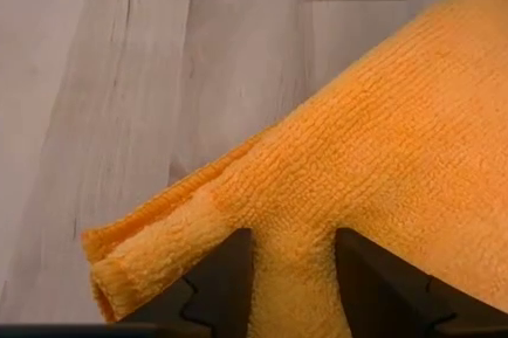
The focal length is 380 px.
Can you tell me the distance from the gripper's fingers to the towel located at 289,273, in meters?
Around 0.009 meters to the towel located at 289,273.
